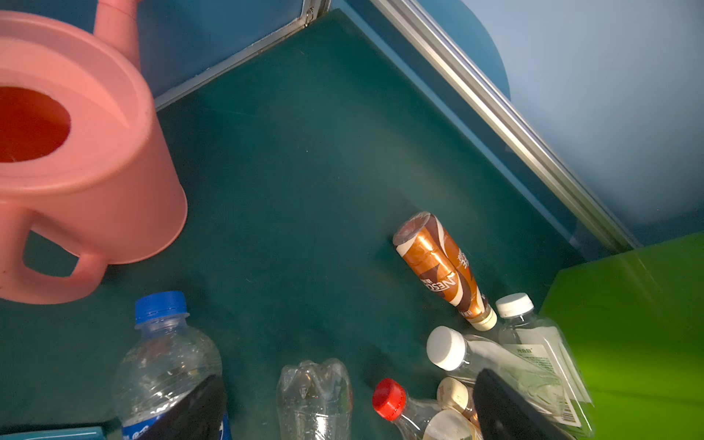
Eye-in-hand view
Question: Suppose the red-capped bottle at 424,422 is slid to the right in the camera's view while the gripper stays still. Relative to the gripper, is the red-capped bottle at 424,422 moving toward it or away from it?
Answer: Away from it.

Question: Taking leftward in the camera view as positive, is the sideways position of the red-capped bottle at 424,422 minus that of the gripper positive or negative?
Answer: Negative.

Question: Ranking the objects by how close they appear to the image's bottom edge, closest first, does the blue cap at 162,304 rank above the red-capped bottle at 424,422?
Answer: No.

